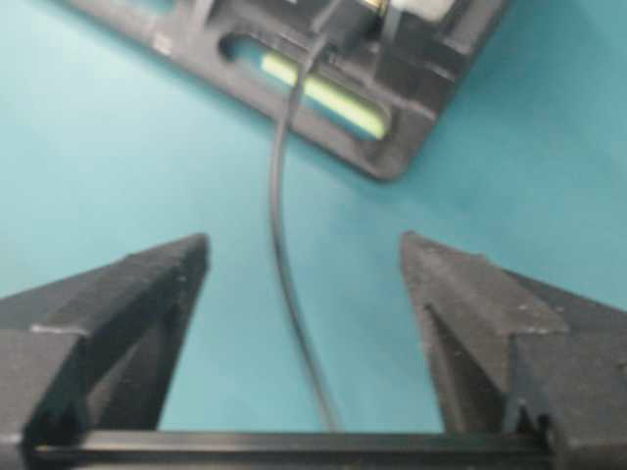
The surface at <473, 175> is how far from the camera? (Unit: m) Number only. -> 0.241
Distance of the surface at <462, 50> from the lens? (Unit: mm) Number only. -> 210
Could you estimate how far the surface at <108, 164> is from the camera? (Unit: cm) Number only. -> 23.9
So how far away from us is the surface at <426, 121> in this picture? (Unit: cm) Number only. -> 24.2
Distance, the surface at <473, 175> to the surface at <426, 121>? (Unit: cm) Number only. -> 2.7
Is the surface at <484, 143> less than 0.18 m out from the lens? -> No
